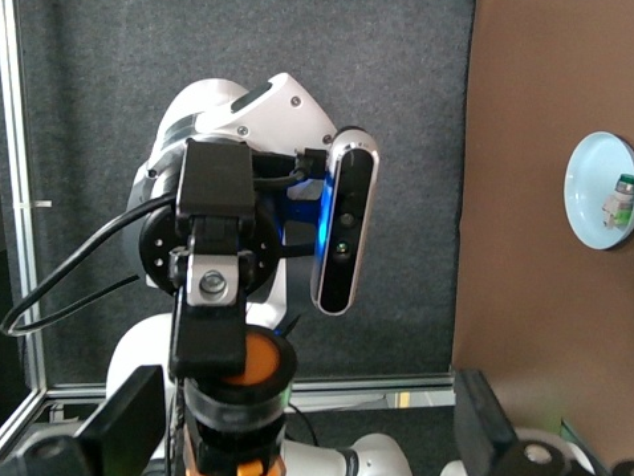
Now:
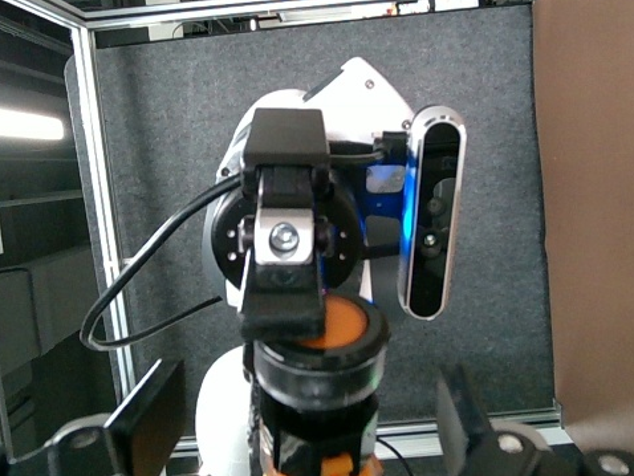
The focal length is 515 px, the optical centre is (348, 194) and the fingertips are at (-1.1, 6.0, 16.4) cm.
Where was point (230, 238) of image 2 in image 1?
[157, 246]
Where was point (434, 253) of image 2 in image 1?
[344, 259]
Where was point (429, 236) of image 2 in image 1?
[341, 244]
